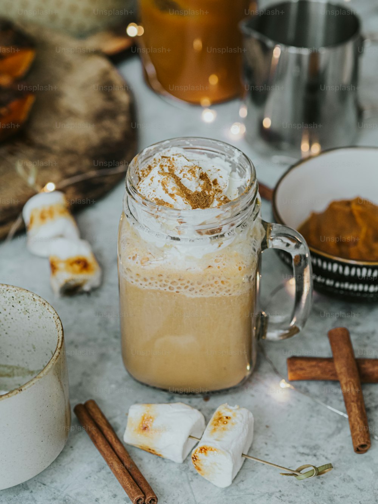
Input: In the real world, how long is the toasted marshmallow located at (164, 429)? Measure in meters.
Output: 0.041m
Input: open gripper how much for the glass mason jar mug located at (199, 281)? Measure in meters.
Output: 0.102m
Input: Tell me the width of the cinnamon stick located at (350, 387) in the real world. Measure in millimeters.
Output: 11mm
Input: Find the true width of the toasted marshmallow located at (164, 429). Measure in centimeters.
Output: 2.8cm
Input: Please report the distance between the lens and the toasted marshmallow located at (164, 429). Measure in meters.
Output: 0.487m
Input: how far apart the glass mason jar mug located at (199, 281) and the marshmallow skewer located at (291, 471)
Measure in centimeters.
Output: 11.4cm
